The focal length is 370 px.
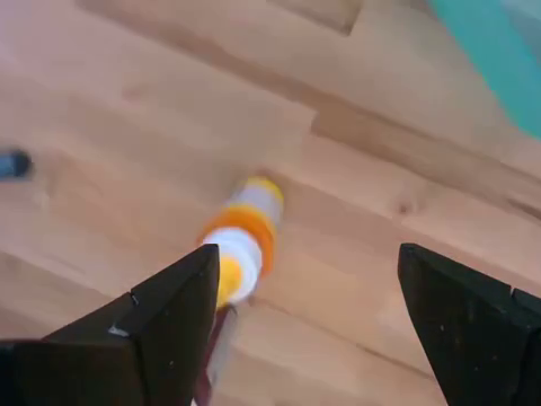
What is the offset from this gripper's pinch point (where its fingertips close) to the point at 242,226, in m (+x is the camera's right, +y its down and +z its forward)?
(-0.026, -0.008, 0.052)

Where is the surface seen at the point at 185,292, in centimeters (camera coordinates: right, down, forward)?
(-1.7, 1.8, 7.6)

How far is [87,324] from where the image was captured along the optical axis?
62 millimetres

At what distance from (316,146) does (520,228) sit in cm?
13.7

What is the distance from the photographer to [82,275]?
268 millimetres

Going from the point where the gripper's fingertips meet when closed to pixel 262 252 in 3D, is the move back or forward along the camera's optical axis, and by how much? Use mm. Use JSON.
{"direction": "forward", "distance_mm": 50}

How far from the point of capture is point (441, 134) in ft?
0.691

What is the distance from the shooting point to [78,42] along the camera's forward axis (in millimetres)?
220

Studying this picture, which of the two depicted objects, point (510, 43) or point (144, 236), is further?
point (144, 236)

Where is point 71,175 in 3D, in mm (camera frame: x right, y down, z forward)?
(-131, -18, 245)

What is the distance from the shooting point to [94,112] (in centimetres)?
23.1

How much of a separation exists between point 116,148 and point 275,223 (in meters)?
0.118

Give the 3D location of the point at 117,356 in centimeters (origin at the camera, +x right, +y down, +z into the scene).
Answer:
(-2.1, 2.1, 5.1)

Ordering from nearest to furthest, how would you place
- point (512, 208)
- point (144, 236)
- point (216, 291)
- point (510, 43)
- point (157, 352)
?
point (157, 352)
point (216, 291)
point (510, 43)
point (512, 208)
point (144, 236)

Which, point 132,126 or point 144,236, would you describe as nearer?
point 132,126

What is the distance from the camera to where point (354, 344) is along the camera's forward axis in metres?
0.259

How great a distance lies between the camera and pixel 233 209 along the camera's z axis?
0.179m

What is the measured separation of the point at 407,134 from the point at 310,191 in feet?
0.218

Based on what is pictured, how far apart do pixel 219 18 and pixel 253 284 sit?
15.1cm

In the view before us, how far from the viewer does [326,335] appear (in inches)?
10.21

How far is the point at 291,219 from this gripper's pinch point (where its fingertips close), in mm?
128

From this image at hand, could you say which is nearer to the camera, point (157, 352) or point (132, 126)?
point (157, 352)

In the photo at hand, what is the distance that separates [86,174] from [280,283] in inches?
5.81

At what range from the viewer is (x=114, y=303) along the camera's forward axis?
0.070m

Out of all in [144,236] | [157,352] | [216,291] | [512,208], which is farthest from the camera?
[144,236]

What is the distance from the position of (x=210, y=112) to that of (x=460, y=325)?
18.3cm

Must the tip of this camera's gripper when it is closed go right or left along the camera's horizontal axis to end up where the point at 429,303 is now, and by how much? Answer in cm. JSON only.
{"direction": "right", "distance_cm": 2.7}
